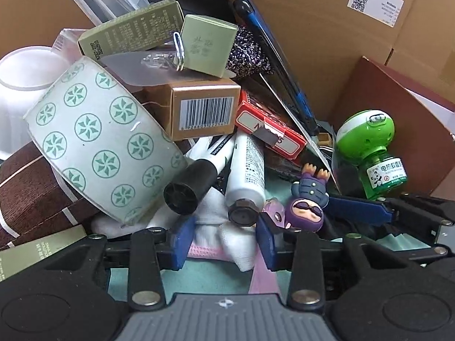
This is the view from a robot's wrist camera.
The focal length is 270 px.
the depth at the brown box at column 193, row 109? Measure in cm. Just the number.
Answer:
10.8
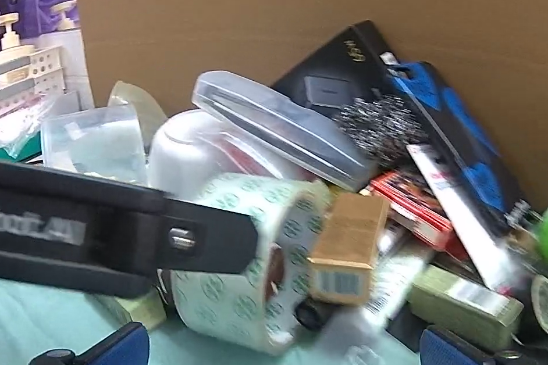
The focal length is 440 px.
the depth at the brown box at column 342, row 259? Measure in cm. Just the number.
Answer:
20.9
